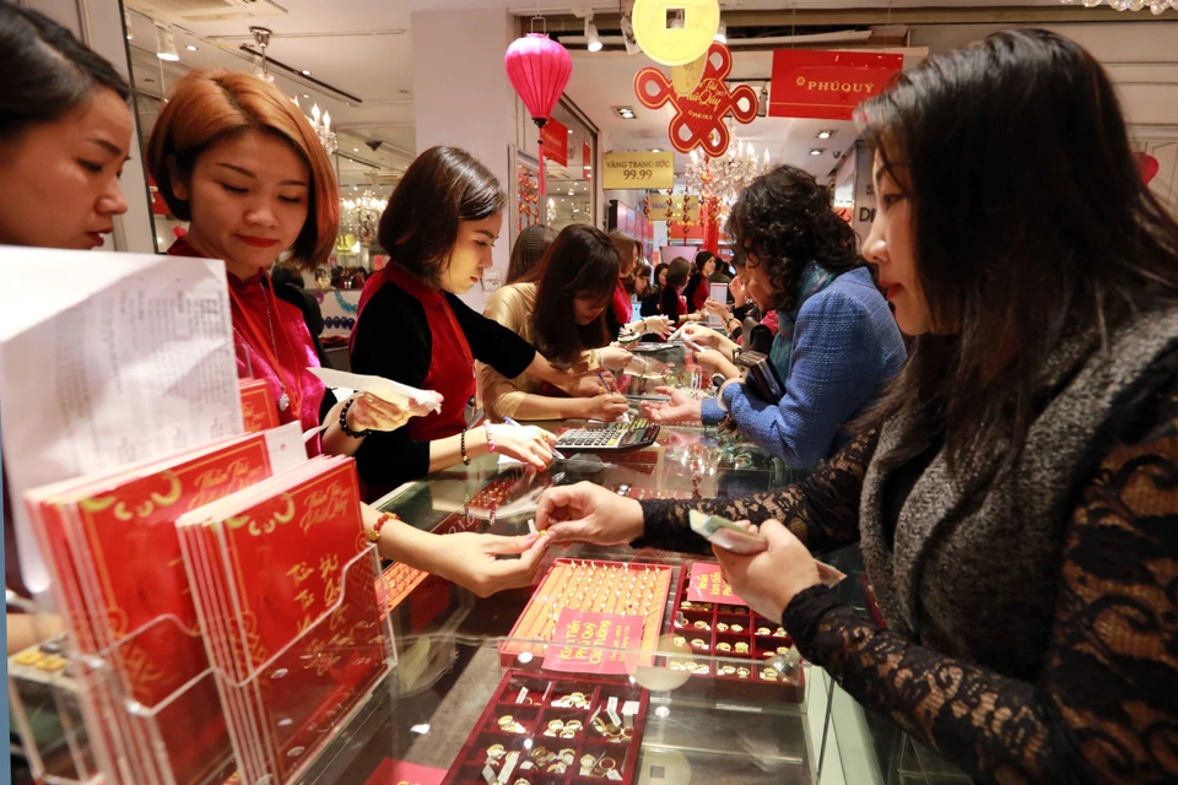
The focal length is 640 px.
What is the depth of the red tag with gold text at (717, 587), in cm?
144.8
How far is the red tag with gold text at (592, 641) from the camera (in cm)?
122.1
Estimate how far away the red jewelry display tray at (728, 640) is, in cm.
126.3
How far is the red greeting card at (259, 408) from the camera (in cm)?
82.0
